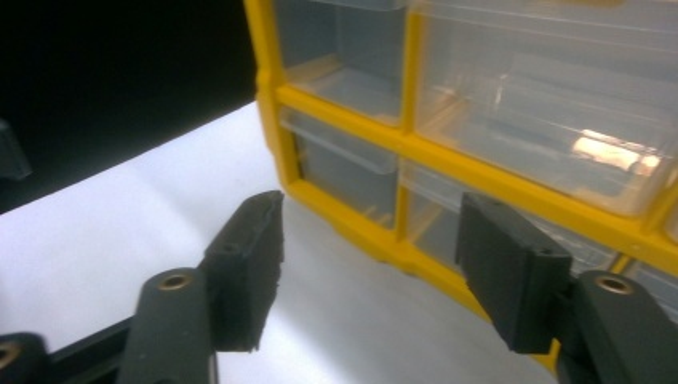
Question: How far apart are pixel (280, 36) and pixel (242, 303) in real space, point to point? A rough figure will do.
Answer: 23 centimeters

Question: Tell me if pixel (362, 266) is beyond 65 centimeters from the camera. (yes/no)
Answer: No

Question: From the camera's point of view, is pixel (490, 290) more than 13 centimeters away? (yes/no)
Answer: No

